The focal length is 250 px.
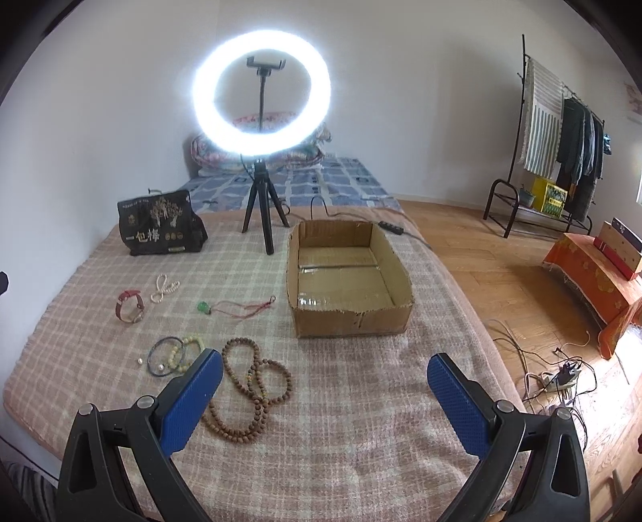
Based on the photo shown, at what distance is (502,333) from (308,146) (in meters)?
1.248

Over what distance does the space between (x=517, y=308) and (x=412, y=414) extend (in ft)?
3.216

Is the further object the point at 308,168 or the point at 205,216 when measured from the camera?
the point at 308,168

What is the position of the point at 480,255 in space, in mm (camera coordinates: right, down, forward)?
(897, -132, 1200)

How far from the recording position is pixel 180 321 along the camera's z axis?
1.153 feet

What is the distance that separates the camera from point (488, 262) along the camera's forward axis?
3.769 ft

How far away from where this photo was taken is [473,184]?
172.5 cm

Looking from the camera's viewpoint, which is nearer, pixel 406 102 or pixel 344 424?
pixel 344 424

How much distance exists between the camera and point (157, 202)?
17.76 inches

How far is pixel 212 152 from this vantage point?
1.089m

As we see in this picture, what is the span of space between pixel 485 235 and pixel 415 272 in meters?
1.377

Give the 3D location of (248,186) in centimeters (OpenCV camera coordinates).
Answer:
(-31.4, -38.7, 96.0)

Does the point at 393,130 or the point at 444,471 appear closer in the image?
the point at 444,471

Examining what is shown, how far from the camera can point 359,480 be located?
189 millimetres

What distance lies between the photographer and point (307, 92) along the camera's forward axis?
4.317 ft

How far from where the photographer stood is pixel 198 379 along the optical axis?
8.2 centimetres

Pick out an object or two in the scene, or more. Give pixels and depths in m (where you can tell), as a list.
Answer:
- tripod (261,109): 0.386 m
- empty cardboard box (349,277): 0.448 m
- black printed bag (161,225): 0.484 m
- red cord (204,307)
- clothes rack (562,141)
- dark bangle (165,355)

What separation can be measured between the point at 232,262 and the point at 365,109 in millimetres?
1563
